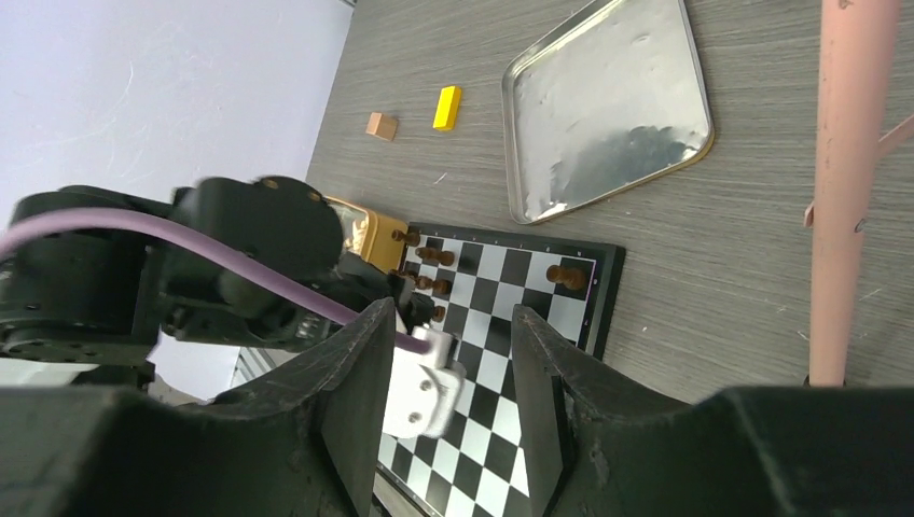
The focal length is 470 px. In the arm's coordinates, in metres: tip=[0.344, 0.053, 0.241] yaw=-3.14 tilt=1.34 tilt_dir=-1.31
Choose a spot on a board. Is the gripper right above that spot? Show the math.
Board: pixel (458, 473)
Going straight down, the gripper lands at: (713, 369)
Error right in the picture ≈ -0.228 m
Error up in the picture ≈ -0.076 m
Picture right, in the arm's axes = (cos(yaw), sin(yaw)) = (cos(-3.14), sin(-3.14)) = (-1.000, -0.002)
Picture up, in the arm's axes = (-sin(yaw), cos(yaw)) = (0.002, -1.000)
Move = error right * picture right + error up * picture up = -0.228 * (-1.000, -0.002) + (-0.076) * (0.002, -1.000) = (0.228, 0.076) m
New position = tip + move = (0.344, 0.053) + (0.228, 0.076) = (0.572, 0.129) m
Length of the move = sqrt(0.228^2 + 0.076^2) = 0.240 m
Lined up (within 0.02 m)? 0.240 >= 0.02, so no
